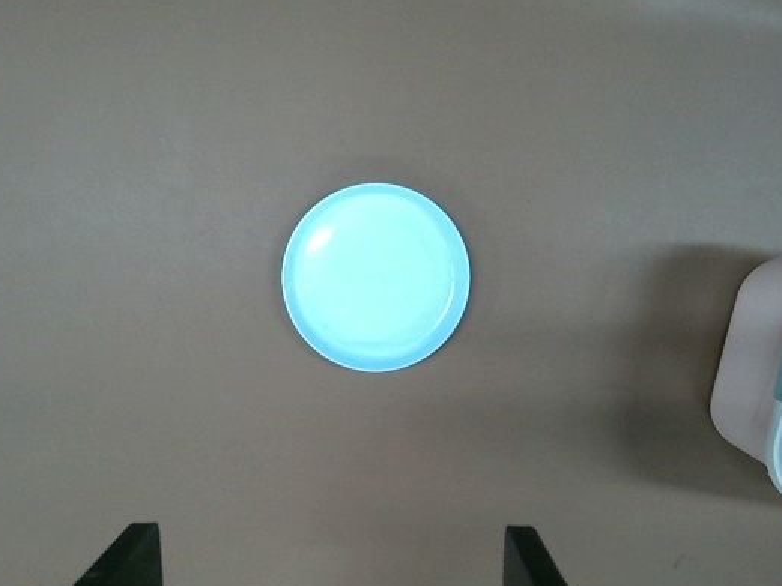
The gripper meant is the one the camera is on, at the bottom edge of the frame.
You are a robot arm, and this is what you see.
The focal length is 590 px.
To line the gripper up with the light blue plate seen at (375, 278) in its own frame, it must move 8 cm up.
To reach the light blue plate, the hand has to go right.
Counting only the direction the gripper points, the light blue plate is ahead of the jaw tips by 43 cm.
